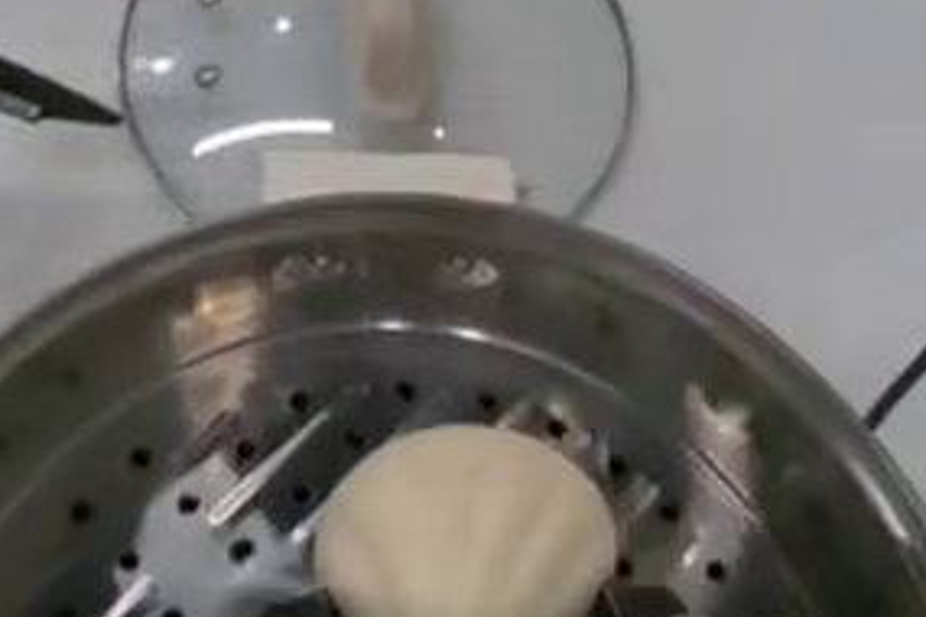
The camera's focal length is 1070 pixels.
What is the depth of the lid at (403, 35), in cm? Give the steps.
Real span ≈ 27.5 cm
Opposite edges: (124, 38), (625, 34)
Span in pixels = √((625 - 124)² + (38 - 34)²) = 501 px
Depth = focal length · real span / span in pixels = 1070 · 27.5 / 501 = 58.7 cm
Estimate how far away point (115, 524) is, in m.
0.332
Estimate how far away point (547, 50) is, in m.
0.591
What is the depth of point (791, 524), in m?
0.309
